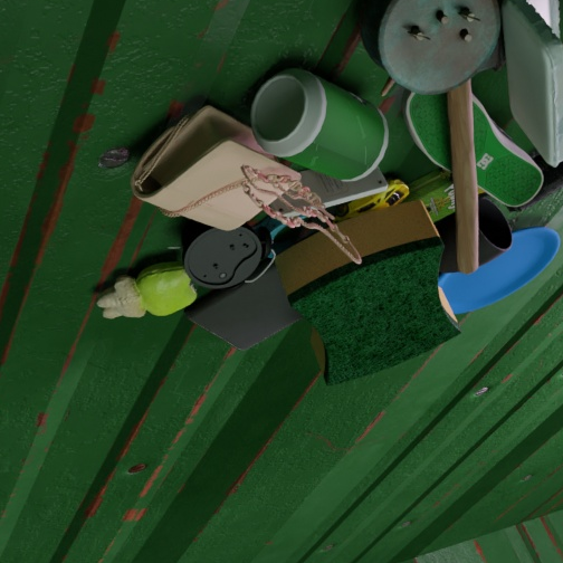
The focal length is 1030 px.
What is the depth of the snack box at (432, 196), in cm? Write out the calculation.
Edges: (434, 170), (434, 222)
Actual span ≈ 6.7 cm
Span in pixels = 222 − 170 = 52 px
Depth = focal length × actual span ÷ span in pixels = 1030 × 6.7 ÷ 52 = 132.7 cm
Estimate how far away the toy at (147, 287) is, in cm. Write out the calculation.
Edges: (101, 311), (191, 279)
Actual span ≈ 11.1 cm
Span in pixels = √((191 − 101)² + (311 − 279)²) = 96 px
Depth = focal length × actual span ÷ span in pixels = 1030 × 11.1 ÷ 96 = 119.1 cm
